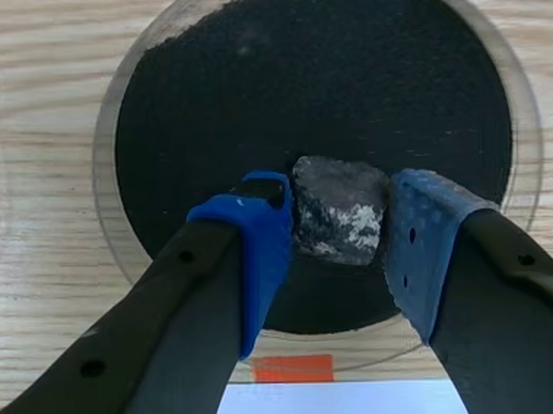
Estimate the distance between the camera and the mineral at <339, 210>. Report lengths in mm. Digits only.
136
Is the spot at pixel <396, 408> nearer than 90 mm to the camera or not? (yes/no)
No
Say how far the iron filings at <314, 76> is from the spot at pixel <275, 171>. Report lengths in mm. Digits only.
23
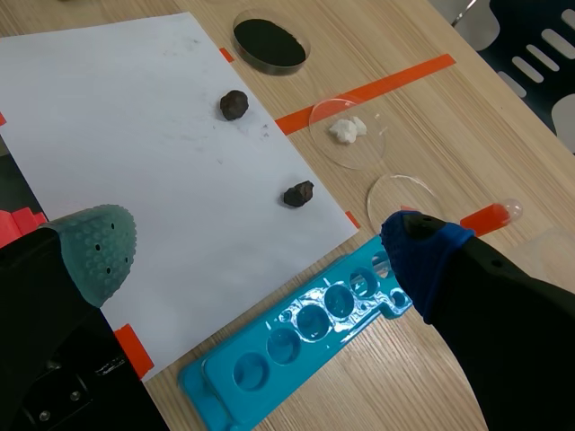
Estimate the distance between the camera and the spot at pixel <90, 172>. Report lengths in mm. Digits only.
273
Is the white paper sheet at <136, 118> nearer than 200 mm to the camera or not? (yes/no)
No
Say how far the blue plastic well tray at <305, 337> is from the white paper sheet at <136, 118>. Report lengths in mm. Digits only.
236
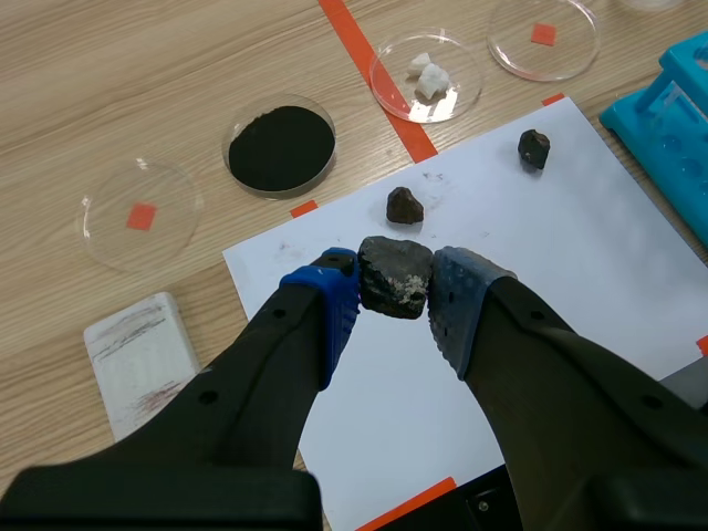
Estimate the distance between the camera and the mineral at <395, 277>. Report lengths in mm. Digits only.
136
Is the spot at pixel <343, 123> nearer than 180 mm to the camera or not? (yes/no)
No
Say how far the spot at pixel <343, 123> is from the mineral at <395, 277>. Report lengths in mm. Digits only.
248
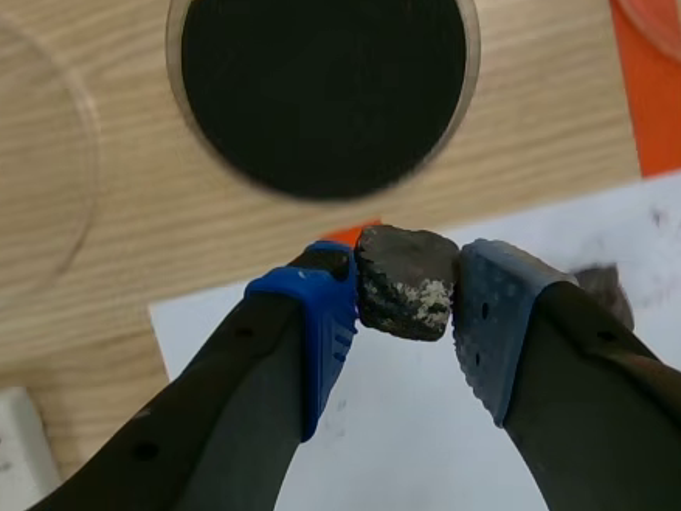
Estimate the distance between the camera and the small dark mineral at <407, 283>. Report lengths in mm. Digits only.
136
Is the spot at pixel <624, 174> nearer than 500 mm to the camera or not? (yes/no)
Yes
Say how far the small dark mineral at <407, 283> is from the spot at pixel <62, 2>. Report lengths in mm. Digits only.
137
